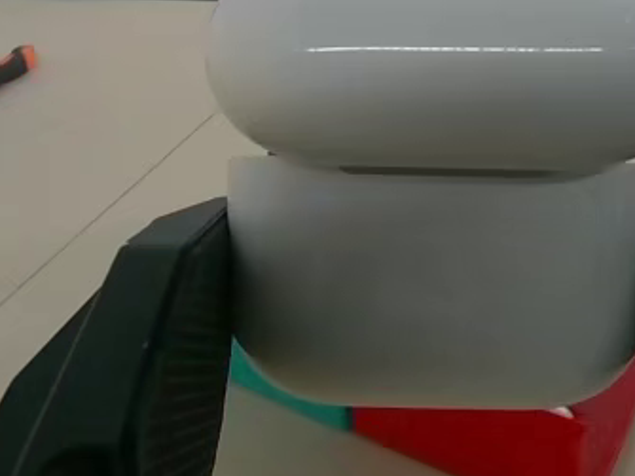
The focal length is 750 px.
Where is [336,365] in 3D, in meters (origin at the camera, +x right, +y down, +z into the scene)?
(0.002, 0.015, 0.090)

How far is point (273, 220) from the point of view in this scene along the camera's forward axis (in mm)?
88

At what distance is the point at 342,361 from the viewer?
0.294ft

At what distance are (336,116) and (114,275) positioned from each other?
28 millimetres

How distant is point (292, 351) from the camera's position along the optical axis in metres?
0.091

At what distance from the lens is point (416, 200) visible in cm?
8.4

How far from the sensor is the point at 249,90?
0.259ft

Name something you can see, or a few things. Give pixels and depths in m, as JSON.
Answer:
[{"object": "case", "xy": [440, 213], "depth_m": 0.083}]

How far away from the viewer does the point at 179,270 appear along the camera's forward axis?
0.256ft

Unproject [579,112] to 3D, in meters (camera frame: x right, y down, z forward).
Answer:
(0.027, -0.013, 0.074)

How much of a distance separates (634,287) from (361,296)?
32mm

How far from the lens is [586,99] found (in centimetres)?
7.3

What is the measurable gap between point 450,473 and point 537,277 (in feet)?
0.617

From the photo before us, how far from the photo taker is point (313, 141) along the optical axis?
0.263 feet
